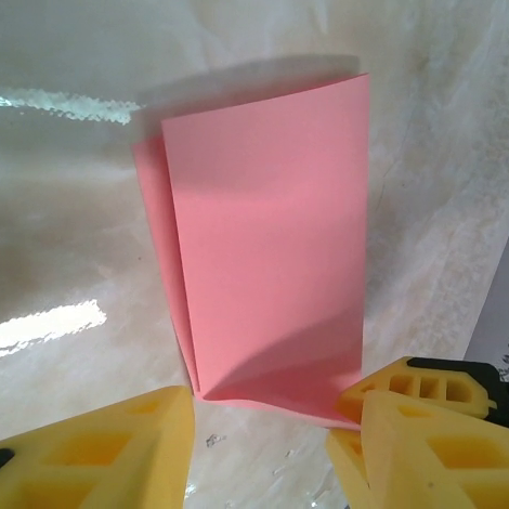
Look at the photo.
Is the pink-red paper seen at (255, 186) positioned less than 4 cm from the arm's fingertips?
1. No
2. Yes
1

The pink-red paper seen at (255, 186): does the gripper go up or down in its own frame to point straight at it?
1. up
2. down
1

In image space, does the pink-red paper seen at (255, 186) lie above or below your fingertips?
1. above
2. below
1

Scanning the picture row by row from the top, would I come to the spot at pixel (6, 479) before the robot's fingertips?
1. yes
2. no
2

